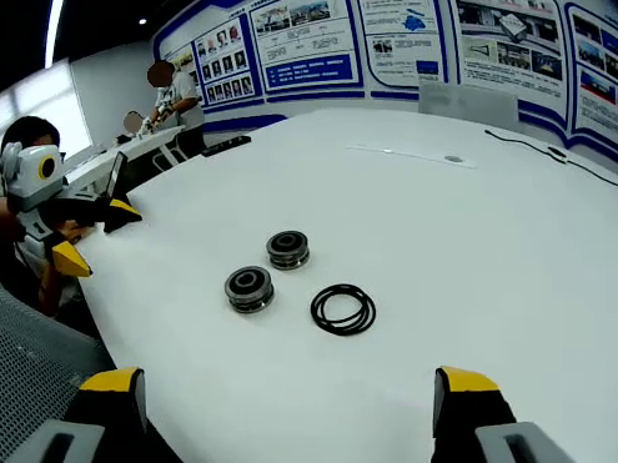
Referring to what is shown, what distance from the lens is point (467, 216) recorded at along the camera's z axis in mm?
299

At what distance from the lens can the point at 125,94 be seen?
3.034 meters

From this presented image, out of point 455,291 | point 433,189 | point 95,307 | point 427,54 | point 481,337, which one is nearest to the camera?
point 481,337

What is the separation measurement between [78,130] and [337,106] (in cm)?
371.0

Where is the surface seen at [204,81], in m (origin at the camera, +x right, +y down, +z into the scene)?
(-1.354, -2.043, 2.948)

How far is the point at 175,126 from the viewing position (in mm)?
1995

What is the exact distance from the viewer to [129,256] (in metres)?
0.313

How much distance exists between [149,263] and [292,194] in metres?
0.230

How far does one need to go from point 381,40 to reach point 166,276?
226.6cm

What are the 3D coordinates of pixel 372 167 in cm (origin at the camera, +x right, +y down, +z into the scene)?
(11.6, -11.6, 46.3)

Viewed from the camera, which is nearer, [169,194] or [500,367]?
[500,367]

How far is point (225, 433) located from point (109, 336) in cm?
16.4

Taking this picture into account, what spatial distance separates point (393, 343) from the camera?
0.172 metres

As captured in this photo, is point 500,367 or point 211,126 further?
point 211,126

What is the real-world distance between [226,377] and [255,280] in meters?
0.086

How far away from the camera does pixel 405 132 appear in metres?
0.669

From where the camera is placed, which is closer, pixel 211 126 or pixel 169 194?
pixel 169 194

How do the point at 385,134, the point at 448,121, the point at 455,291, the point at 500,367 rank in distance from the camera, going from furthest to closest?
1. the point at 448,121
2. the point at 385,134
3. the point at 455,291
4. the point at 500,367

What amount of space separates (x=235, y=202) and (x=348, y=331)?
0.950 ft

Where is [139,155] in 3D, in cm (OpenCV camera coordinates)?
(-124.9, -59.5, 162.8)

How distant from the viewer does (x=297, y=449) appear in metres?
0.115

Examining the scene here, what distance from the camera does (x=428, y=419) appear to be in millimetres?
119

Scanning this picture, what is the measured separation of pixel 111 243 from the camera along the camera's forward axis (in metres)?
0.355
